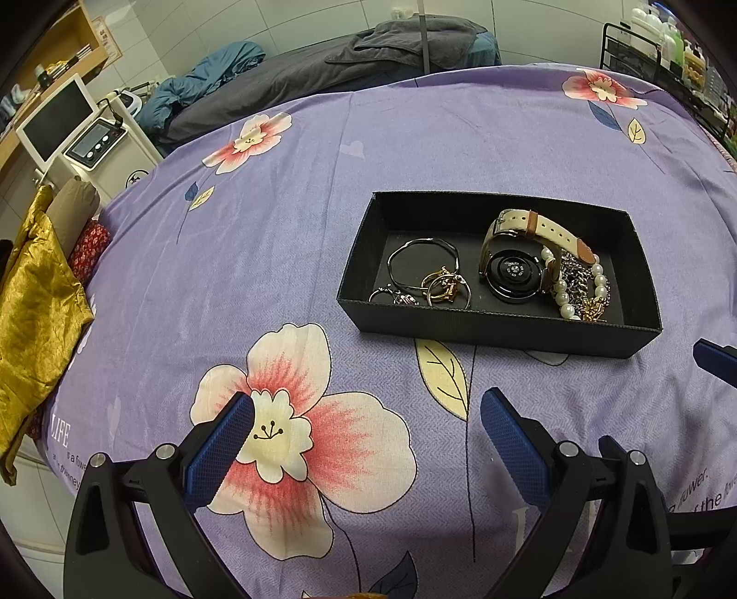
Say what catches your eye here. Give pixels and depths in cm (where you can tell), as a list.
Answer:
- pearl bracelet (560, 288)
- cloth (277, 231): 25.9 cm
- shallow black box (498, 325): 13.9 cm
- watch (514, 274): 17.0 cm
- screen (60, 120)
- thin bangle (422, 265)

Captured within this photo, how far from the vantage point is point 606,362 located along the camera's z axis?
130 millimetres

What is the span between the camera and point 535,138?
0.769 feet

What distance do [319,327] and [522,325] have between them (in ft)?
0.438

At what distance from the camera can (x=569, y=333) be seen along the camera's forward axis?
12.4 centimetres

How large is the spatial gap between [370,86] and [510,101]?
0.467m

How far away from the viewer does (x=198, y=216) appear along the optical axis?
316 mm

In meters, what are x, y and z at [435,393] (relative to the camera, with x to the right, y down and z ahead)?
(0.040, 0.050, 0.161)

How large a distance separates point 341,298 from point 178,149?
24.16 inches

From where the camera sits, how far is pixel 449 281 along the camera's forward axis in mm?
183

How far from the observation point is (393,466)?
0.470ft

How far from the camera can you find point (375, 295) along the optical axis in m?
0.204

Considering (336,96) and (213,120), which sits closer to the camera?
(336,96)

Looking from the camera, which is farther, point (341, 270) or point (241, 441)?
point (341, 270)

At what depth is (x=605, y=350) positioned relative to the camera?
127mm

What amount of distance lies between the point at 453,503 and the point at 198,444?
13.2 cm

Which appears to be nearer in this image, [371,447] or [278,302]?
[371,447]

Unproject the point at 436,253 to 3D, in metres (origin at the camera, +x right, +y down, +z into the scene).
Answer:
(0.052, -0.043, 0.207)
